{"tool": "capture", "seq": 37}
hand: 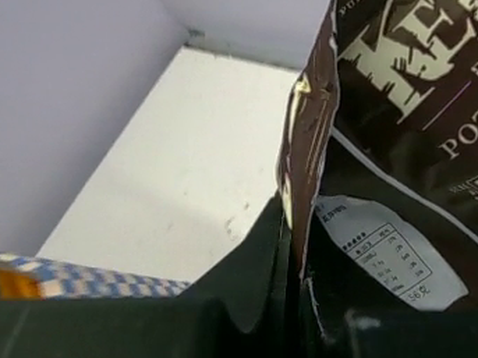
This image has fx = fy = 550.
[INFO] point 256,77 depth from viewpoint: 80.5 cm.
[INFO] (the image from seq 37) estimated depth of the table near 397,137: 14.5 cm.
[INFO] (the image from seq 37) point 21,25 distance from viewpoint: 79.0 cm.
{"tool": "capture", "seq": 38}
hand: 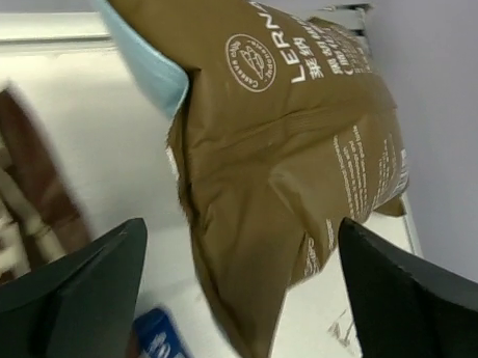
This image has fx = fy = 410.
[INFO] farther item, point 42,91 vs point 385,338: Point 42,91.
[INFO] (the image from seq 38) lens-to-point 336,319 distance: 34.2 cm.
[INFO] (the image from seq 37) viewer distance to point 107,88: 91.5 cm.
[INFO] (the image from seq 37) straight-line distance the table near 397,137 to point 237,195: 57.4 cm.
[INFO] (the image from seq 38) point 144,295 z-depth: 28.3 cm.
